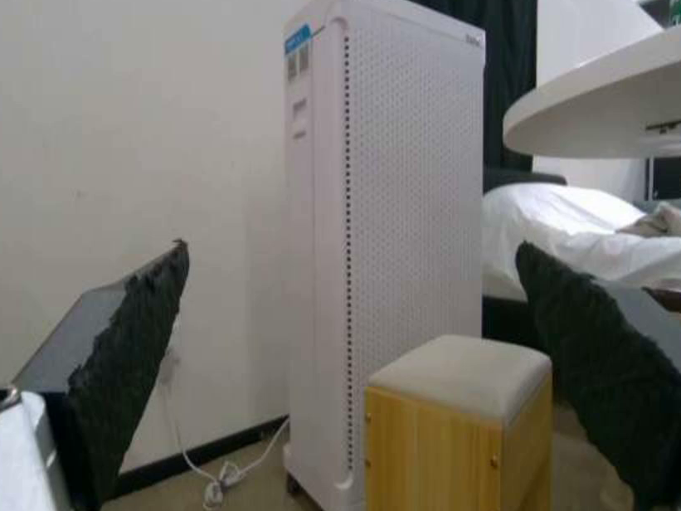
- What's the distance to pixel (x=354, y=435) from the camera position?
- about 98.7 centimeters
- Give an estimate of the distance between pixel (x=211, y=346) and pixel (x=518, y=461).
- about 104.3 centimeters
- How far away from the viewer does pixel (x=64, y=270) sit?
- about 110.5 centimeters
